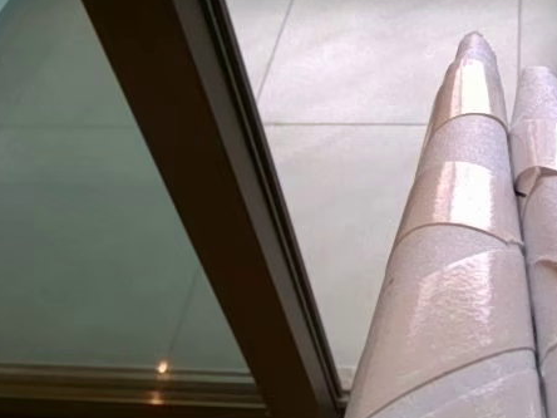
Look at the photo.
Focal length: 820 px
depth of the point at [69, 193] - 97.6 centimeters
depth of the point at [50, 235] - 105.1 centimeters
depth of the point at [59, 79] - 83.1 centimeters
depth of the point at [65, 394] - 133.6 centimeters
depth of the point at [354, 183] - 166.5 centimeters
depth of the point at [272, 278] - 98.5 centimeters
